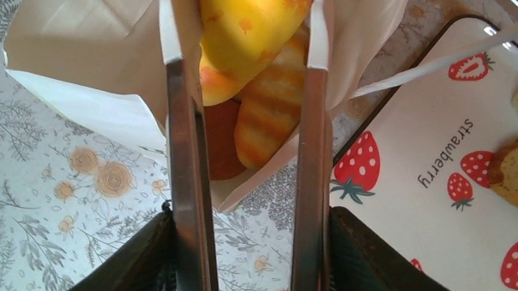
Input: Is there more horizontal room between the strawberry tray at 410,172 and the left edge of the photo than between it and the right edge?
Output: yes
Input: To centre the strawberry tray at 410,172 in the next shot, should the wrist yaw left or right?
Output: right
